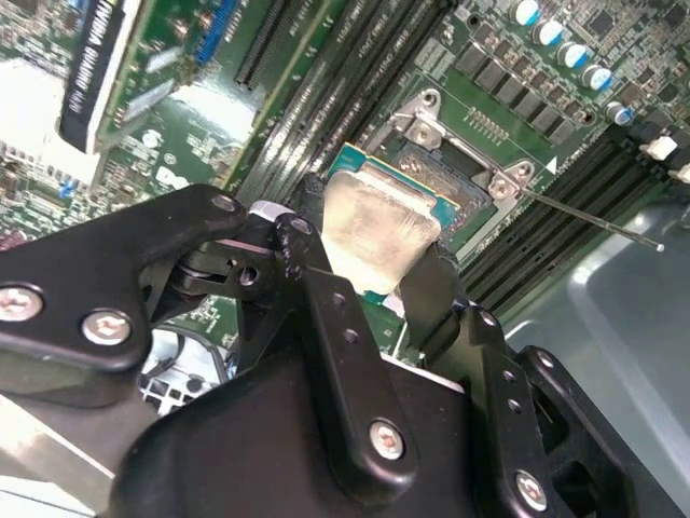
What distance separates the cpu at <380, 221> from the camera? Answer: 14.1 cm.
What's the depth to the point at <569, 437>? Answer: 9.6 cm.
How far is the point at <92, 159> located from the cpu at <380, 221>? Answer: 13.8 cm.
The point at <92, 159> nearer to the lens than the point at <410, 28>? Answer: No.
